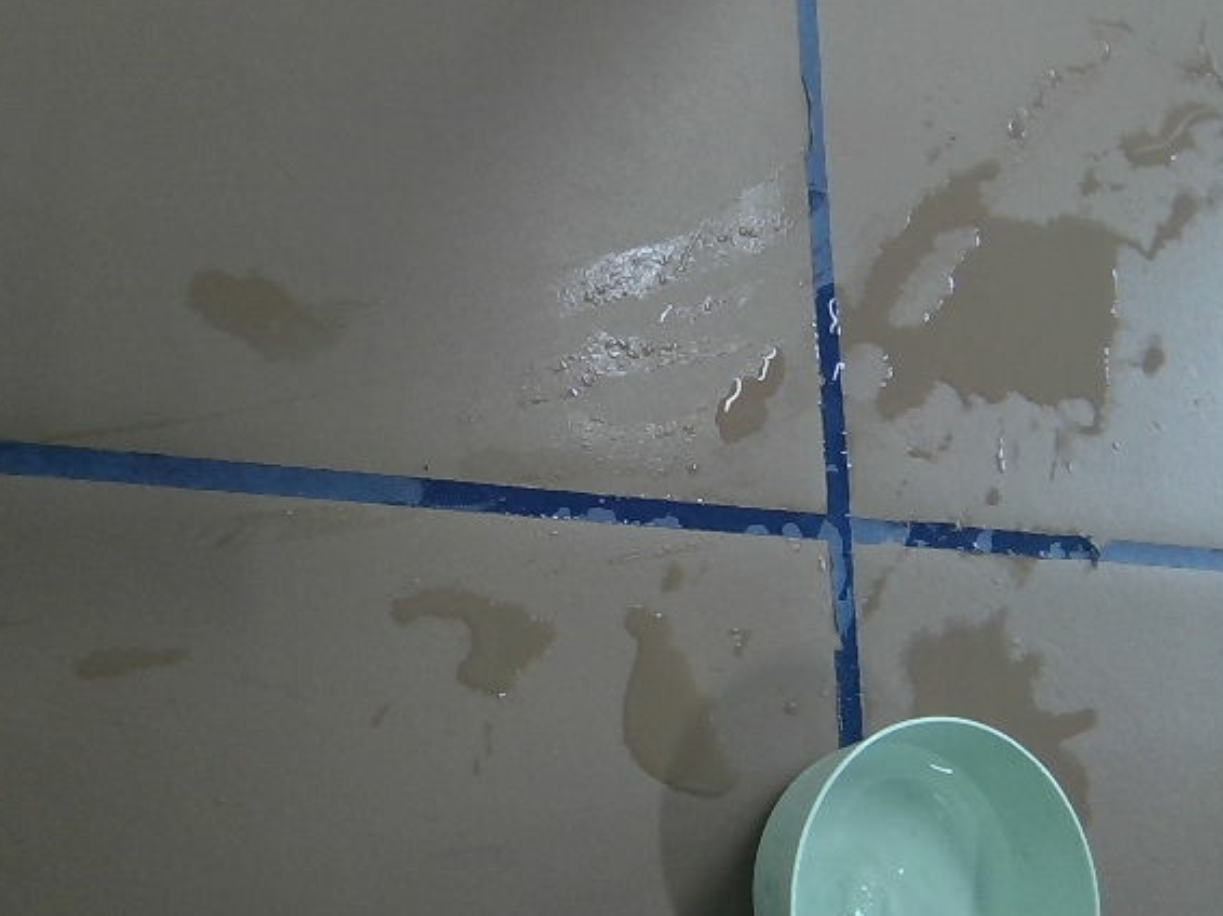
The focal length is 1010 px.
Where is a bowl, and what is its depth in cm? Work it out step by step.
Position in the image: (925, 873)
Edges: (757, 863), (1092, 863)
Size in the image = 1092 - 757 = 335 px
Physical size ~ 11.6 cm
Distance = focal length * physical size / size in the image = 1010 * 11.6 / 335 = 35.0 cm
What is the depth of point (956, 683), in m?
0.388
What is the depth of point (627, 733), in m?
0.338
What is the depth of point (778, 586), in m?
0.370
